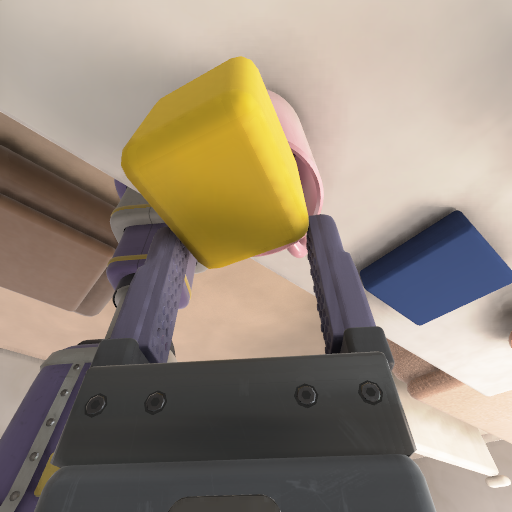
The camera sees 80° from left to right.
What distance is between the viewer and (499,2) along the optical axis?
0.19m

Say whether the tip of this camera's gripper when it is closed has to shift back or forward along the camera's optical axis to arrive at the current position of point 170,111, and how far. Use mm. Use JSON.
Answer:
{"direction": "back", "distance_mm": 29}

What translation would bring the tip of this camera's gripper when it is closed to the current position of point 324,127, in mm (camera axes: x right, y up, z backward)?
(60, 94, -115)

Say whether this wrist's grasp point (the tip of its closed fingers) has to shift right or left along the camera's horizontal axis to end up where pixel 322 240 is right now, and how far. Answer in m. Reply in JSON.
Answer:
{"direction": "right", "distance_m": 0.029}

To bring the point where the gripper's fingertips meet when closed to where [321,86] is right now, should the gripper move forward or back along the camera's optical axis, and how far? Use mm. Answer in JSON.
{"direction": "forward", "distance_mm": 95}

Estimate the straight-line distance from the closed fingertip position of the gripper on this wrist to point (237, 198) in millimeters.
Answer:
29

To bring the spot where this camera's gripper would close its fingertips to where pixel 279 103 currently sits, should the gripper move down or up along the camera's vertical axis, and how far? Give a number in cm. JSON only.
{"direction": "up", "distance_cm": 9.5}

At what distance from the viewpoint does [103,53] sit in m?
0.21

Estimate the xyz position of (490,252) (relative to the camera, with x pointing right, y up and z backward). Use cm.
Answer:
(23.3, 0.3, -30.3)

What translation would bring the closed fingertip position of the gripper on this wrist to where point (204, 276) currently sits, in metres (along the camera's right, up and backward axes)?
(-0.292, -0.127, -1.631)

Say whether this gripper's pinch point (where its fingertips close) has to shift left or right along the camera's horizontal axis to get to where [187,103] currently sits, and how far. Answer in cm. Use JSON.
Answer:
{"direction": "left", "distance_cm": 1.7}

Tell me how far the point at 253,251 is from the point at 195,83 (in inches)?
2.67

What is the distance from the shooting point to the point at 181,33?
202mm

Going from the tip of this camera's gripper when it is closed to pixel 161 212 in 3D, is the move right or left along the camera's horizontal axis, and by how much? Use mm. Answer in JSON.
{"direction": "left", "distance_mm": 29}

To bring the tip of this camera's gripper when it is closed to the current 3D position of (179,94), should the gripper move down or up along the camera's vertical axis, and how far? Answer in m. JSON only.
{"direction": "up", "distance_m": 0.052}

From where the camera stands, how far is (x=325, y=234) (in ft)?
0.37

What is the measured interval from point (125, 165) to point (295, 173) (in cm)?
6.4

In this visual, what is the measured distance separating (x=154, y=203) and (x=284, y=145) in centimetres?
5.5

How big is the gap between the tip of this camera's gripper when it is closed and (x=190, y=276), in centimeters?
57.1

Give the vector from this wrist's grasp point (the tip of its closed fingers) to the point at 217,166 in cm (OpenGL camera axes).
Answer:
(-0.7, 1.9, 3.5)
